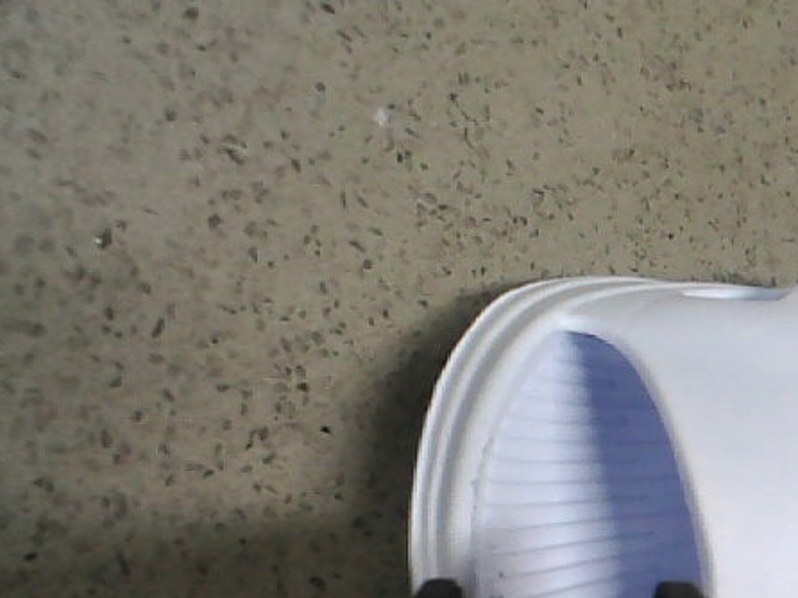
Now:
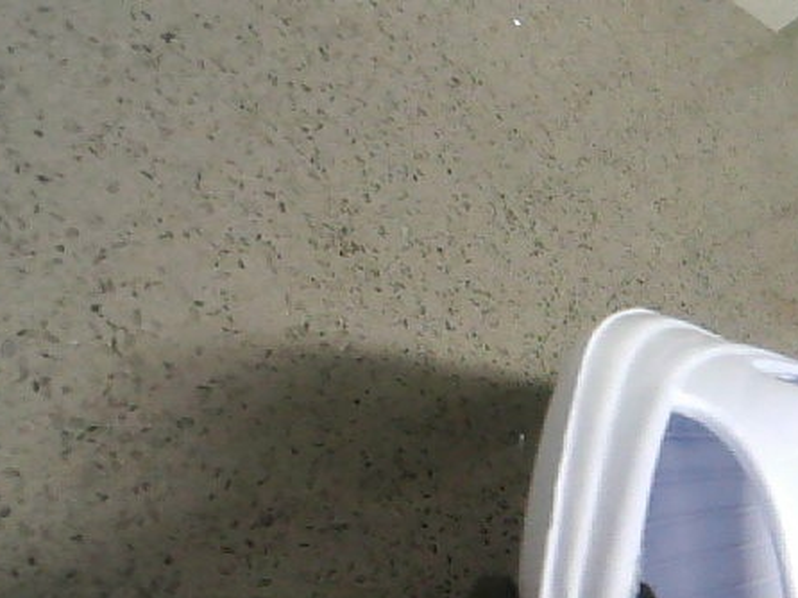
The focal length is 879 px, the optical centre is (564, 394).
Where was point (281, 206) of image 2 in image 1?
[620, 29]
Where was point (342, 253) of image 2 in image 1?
[671, 86]
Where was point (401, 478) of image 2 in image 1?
hidden
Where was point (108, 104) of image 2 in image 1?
out of view
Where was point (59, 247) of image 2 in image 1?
[428, 31]
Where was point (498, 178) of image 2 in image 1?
out of view
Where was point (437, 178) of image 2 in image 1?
[768, 27]
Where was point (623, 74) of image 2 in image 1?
out of view
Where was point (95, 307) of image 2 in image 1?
[454, 93]
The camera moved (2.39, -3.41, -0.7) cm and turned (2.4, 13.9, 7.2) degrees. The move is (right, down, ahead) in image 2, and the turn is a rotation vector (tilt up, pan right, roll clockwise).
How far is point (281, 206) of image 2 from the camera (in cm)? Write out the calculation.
Match in image 1: (620, 29)
Lens distortion: small
Without the rotation = (620, 29) rotated by (-2.4, -13.9, -7.2) degrees = (362, 74)
Disparity in y = 74 - 206 = -132 px
Pixels from centre = 74 - 394 = -320 px
Depth = (focal length * move down - pixels from centre * move ahead) / disparity = (879 * (-3.41) - (-320) * (-0.7)) / (-132) = (-2997.39 - 224) / (-132) = -3221.39 / (-132) = 24.4 cm
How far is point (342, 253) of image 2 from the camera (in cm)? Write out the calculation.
Match in image 1: (671, 86)
Lens distortion: small
Without the rotation = (671, 86) rotated by (-2.4, -13.9, -7.2) degrees = (420, 128)
Disparity in y = 128 - 253 = -125 px
Pixels from centre = 128 - 394 = -266 px
Depth = (focal length * move down - pixels from centre * move ahead) / disparity = (879 * (-3.41) - (-266) * (-0.7)) / (-125) = (-2997.39 - 186.2) / (-125) = -3183.59 / (-125) = 25.5 cm
